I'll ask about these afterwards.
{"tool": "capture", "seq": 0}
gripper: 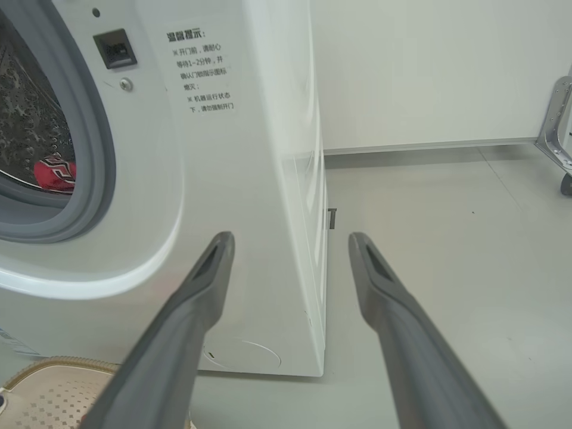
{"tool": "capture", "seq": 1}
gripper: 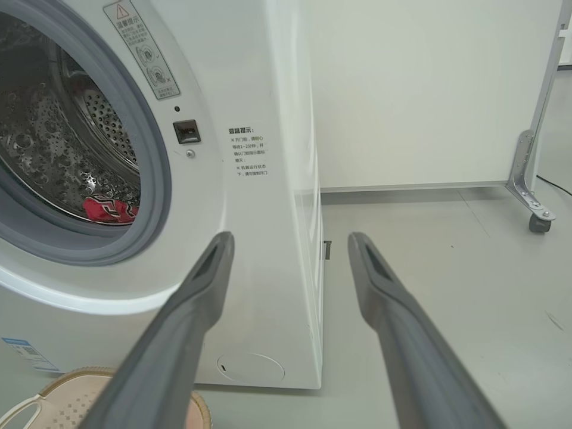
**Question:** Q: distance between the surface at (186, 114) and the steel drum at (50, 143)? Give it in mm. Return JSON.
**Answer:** {"estimate_mm": 474}

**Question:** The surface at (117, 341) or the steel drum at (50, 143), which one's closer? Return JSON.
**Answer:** {"estimate": "surface at (117, 341)"}

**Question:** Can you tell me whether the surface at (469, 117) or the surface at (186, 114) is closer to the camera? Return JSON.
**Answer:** {"estimate": "surface at (186, 114)"}

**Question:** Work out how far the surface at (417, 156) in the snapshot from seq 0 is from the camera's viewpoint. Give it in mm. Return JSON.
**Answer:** {"estimate_mm": 923}

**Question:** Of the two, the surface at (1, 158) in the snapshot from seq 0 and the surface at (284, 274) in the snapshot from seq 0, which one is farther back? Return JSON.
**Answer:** {"estimate": "surface at (1, 158) in the snapshot from seq 0"}

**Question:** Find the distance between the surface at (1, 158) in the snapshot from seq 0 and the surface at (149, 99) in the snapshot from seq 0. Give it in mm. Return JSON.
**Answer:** {"estimate_mm": 344}

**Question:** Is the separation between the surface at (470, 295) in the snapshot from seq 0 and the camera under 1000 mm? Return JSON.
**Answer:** {"estimate": true}

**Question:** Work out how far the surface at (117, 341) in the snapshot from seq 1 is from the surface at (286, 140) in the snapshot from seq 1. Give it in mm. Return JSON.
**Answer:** {"estimate_mm": 420}

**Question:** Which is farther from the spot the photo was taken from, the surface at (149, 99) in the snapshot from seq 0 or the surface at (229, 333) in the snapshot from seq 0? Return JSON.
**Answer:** {"estimate": "surface at (229, 333) in the snapshot from seq 0"}

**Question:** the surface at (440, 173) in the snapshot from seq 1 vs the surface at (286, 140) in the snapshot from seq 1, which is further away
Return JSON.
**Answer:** {"estimate": "surface at (440, 173) in the snapshot from seq 1"}

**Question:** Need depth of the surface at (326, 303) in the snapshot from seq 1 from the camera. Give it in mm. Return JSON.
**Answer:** {"estimate_mm": 654}

